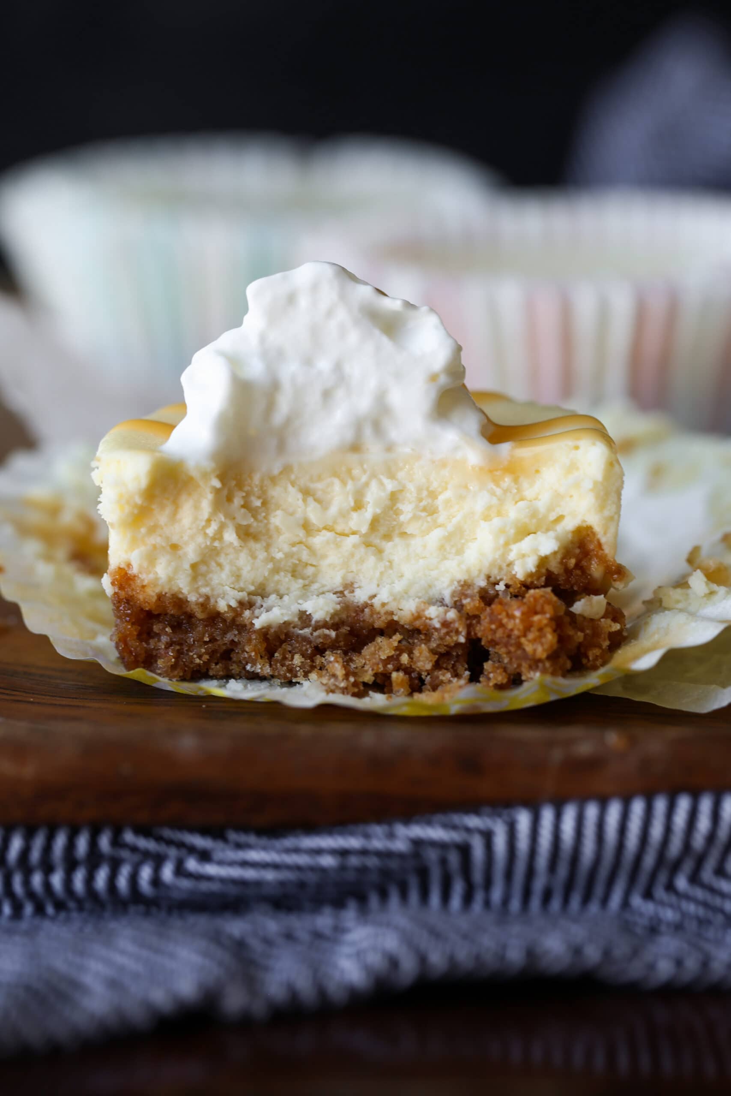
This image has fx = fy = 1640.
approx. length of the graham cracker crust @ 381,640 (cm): 5.3
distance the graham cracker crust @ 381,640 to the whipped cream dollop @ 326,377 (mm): 28
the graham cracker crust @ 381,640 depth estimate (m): 0.170
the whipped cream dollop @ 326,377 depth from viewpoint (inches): 6.6
